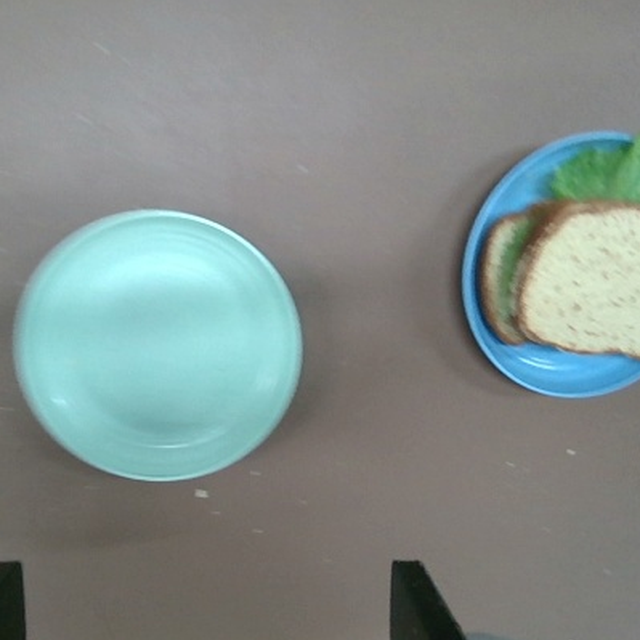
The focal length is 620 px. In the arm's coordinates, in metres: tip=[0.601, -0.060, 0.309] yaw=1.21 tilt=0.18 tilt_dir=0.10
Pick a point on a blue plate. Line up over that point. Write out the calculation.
Blue plate: pixel (567, 376)
Going straight down, the gripper lands at: (201, 322)
Error right in the image ≈ 0.291 m
Error up in the image ≈ -0.054 m
Image right, in the arm's axes = (cos(yaw), sin(yaw)) = (cos(1.21), sin(1.21)) = (0.353, 0.936)
Image up, in the arm's axes = (-sin(yaw), cos(yaw)) = (-0.936, 0.353)
Move = error right × image right + error up × image up = 0.291 × (0.353, 0.936) + (-0.054) × (-0.936, 0.353) = (0.153, 0.253) m
Target = tip + move = (0.601, -0.060) + (0.153, 0.253) = (0.754, 0.193) m
Length of the move = √(0.153² + 0.253²) = 0.296 m
Lined up before moving (within 0.02 m)? 0.296 ≥ 0.02, so no
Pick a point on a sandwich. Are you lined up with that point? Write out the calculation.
Sandwich: pixel (611, 281)
Going straight down, the gripper lands at: (201, 322)
Error right in the image ≈ 0.290 m
Error up in the image ≈ 0.029 m
Image right, in the arm's axes = (cos(yaw), sin(yaw)) = (cos(1.21), sin(1.21)) = (0.353, 0.936)
Image up, in the arm's axes = (-sin(yaw), cos(yaw)) = (-0.936, 0.353)
Move = error right × image right + error up × image up = 0.290 × (0.353, 0.936) + 0.029 × (-0.936, 0.353) = (0.075, 0.282) m
Target = tip + move = (0.601, -0.060) + (0.075, 0.282) = (0.676, 0.222) m
Length of the move = √(0.075² + 0.282²) = 0.292 m
Lined up (within 0.02 m)? 0.292 ≥ 0.02, so no
